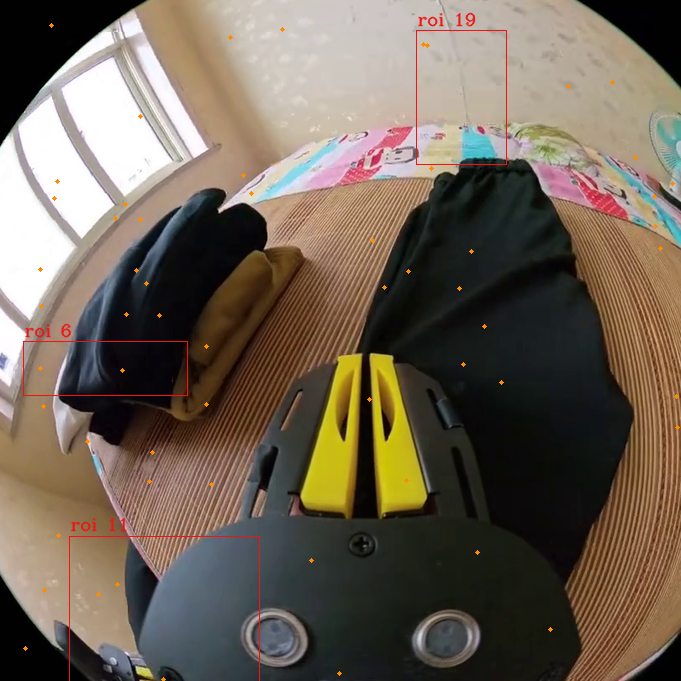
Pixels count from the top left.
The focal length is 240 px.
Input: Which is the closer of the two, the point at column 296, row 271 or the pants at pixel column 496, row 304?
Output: pants at pixel column 496, row 304
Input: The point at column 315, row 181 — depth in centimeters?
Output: 53.3
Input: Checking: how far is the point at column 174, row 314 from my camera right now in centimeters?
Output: 19.7
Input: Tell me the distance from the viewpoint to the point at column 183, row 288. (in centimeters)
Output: 20.1
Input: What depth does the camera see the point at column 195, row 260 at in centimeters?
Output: 21.1
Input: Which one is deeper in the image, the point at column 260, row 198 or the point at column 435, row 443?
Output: point at column 260, row 198
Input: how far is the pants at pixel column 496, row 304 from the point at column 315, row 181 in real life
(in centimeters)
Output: 56.1
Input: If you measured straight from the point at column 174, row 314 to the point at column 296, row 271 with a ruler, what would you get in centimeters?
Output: 16.4
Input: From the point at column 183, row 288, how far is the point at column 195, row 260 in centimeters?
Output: 3.2
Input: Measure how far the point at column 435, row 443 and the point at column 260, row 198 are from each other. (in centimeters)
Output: 74.1
